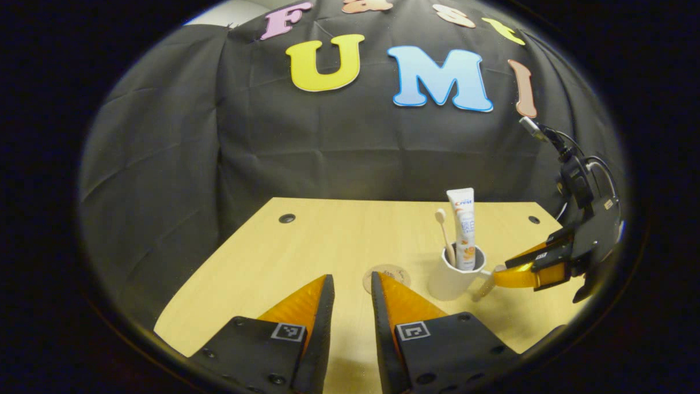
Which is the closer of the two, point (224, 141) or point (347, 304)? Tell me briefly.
Point (224, 141) and point (347, 304) differ in depth, and the closer of them is point (347, 304).
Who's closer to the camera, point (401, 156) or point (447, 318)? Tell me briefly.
Out of point (401, 156) and point (447, 318), closest to the camera is point (447, 318).
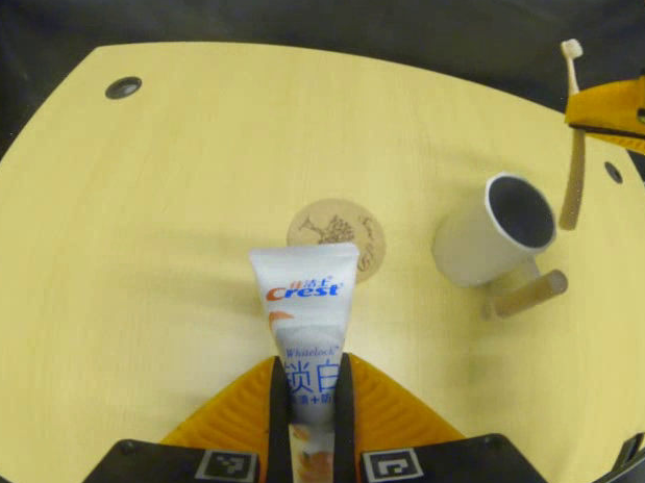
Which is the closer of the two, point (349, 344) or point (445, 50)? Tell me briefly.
Point (349, 344) and point (445, 50) differ in depth, and the closer of them is point (349, 344).
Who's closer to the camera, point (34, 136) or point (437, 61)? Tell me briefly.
Out of point (34, 136) and point (437, 61), closest to the camera is point (34, 136).
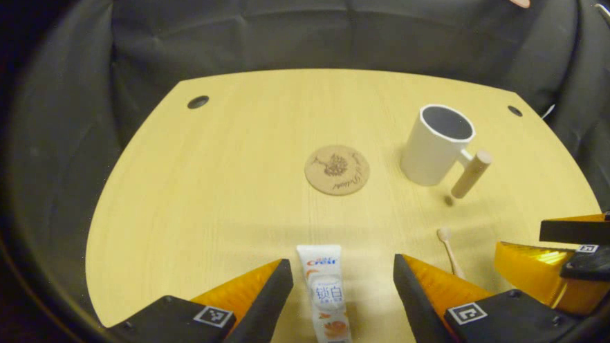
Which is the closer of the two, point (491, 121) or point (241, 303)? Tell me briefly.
Point (491, 121) and point (241, 303) differ in depth, and the closer of them is point (241, 303).
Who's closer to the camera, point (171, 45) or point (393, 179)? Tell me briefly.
Out of point (171, 45) and point (393, 179), closest to the camera is point (393, 179).
